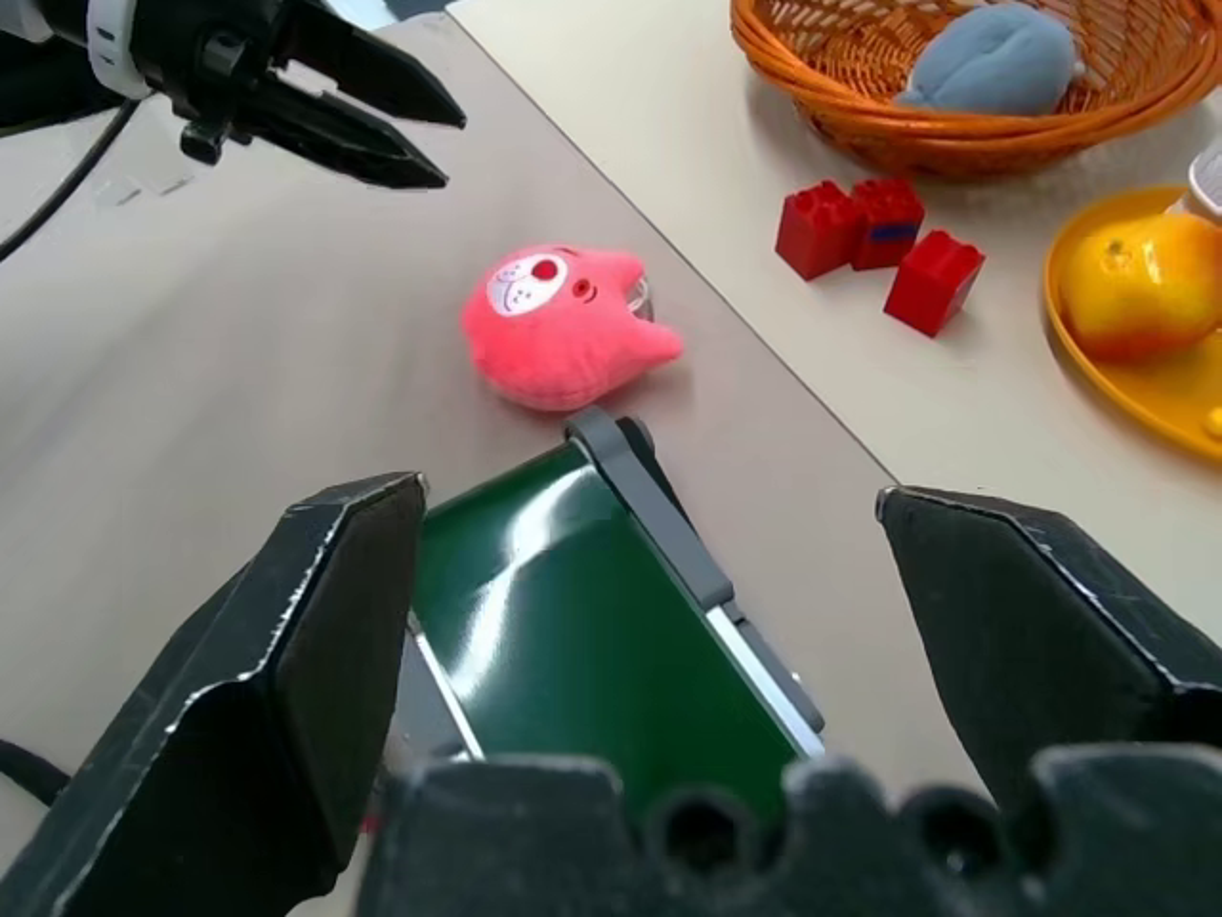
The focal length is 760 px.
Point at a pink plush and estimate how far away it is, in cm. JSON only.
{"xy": [558, 339], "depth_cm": 33.3}
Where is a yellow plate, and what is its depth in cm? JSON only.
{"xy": [1173, 392], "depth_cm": 35.9}
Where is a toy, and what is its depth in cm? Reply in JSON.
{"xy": [1003, 58], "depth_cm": 41.6}
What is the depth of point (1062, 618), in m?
0.066
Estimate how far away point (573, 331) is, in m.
0.335
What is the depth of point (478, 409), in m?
0.372
